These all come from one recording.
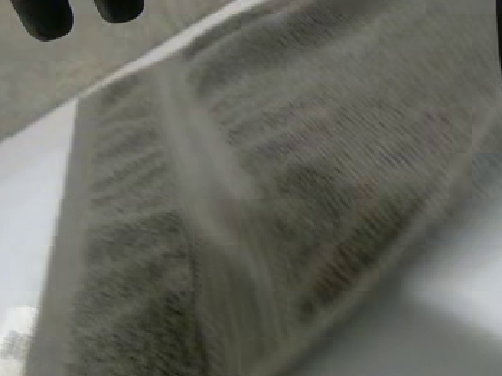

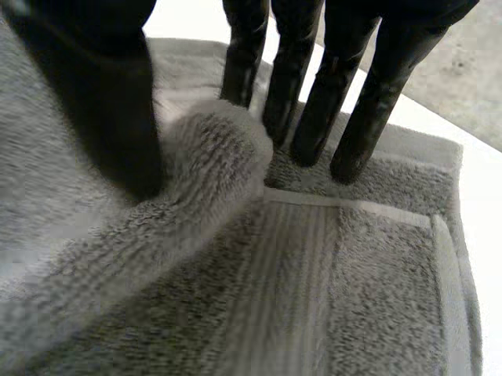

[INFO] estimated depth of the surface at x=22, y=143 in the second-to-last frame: 59 centimeters
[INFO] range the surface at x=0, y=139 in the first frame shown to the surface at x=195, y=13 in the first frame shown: 26 centimeters
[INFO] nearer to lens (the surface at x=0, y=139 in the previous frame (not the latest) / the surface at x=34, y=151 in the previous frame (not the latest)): the surface at x=34, y=151 in the previous frame (not the latest)
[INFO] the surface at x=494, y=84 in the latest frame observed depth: 46 centimeters
